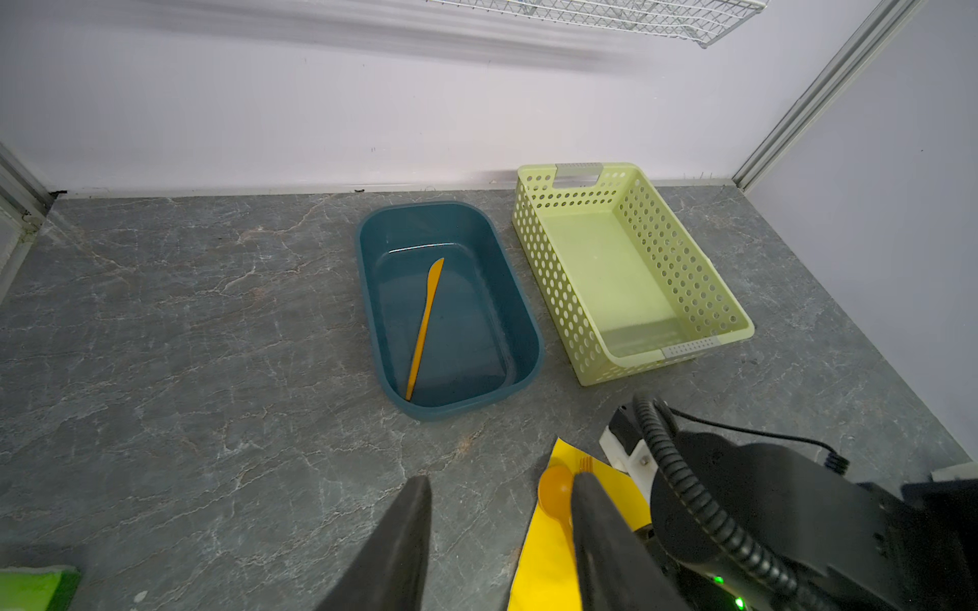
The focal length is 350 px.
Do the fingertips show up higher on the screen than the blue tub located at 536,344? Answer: No.
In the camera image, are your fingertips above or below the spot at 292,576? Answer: The fingertips appear above the spot at 292,576 in the camera image.
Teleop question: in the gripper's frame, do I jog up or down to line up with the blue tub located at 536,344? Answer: Move down.
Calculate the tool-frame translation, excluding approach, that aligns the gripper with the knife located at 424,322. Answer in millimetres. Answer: Shift 79 mm to the left and 116 mm down.
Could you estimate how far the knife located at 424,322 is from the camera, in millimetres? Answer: Roughly 406 mm from the viewpoint.
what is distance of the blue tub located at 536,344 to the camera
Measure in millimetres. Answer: Somewhere near 360 mm.
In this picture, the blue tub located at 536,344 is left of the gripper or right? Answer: Right, I think.
